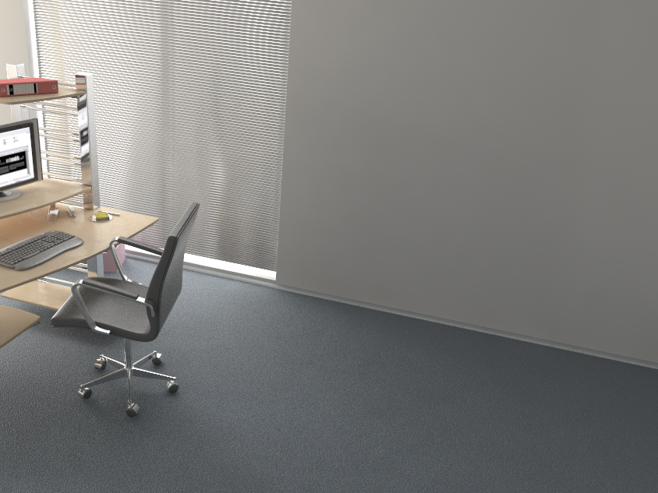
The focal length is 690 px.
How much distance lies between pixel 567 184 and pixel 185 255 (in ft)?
9.37

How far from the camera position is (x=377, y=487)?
3314 mm

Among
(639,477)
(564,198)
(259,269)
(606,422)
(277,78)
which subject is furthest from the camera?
(259,269)

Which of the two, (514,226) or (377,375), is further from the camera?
(514,226)

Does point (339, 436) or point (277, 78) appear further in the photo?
point (277, 78)

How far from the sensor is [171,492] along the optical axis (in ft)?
10.4

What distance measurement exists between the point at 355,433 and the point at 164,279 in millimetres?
1294

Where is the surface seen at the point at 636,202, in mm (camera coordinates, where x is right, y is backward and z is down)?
(1861, -4203, -269)

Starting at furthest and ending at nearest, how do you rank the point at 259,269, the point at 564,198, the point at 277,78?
the point at 259,269 → the point at 277,78 → the point at 564,198

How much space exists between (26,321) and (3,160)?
914 mm

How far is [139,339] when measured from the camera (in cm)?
348

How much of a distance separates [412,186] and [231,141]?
4.37 ft

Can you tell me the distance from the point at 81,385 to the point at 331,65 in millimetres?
2439

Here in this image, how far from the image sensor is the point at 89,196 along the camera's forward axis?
14.0ft

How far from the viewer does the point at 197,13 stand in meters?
4.61

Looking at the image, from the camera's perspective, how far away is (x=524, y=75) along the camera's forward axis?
4.12 meters

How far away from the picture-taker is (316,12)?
14.2 feet

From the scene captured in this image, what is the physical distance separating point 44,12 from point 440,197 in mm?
3108

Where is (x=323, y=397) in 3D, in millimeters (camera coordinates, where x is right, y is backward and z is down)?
(-29, -3938, 861)

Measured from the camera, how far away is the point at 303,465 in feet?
11.2

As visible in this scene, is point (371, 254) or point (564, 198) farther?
point (371, 254)

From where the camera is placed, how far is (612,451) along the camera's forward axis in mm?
3716

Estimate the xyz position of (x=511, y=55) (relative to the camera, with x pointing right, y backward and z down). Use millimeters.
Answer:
(1076, -4096, -1129)
